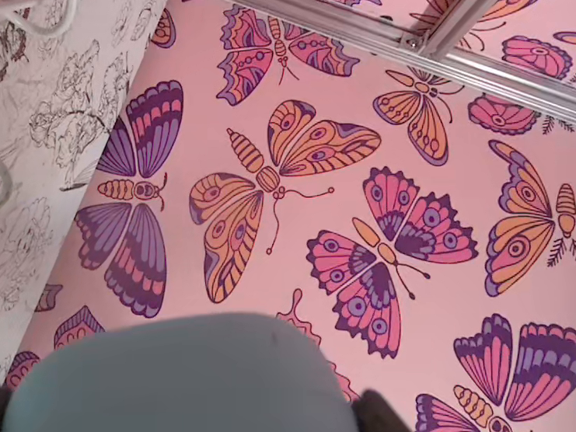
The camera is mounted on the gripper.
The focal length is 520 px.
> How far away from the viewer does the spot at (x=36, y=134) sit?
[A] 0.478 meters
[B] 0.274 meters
A
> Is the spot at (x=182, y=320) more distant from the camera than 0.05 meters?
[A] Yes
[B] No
A
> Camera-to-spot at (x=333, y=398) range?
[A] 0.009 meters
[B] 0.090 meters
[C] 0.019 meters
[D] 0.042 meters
B
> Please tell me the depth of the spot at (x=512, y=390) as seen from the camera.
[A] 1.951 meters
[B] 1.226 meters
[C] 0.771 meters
C
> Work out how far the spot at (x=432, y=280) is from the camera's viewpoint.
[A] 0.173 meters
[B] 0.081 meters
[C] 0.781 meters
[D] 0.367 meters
C
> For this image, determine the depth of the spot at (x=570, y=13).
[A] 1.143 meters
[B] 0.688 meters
B
